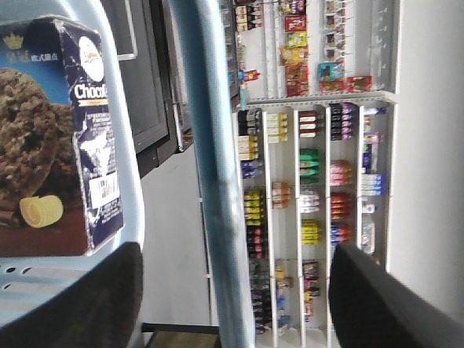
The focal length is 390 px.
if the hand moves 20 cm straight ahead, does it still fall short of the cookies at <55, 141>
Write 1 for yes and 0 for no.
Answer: 0
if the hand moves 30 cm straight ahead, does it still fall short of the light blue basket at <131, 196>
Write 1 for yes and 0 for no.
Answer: 0
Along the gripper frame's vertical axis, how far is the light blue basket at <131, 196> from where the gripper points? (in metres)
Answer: Down by 0.042 m
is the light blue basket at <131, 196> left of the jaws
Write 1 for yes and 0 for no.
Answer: 1
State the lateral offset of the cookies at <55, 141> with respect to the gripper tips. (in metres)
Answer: Left by 0.095 m
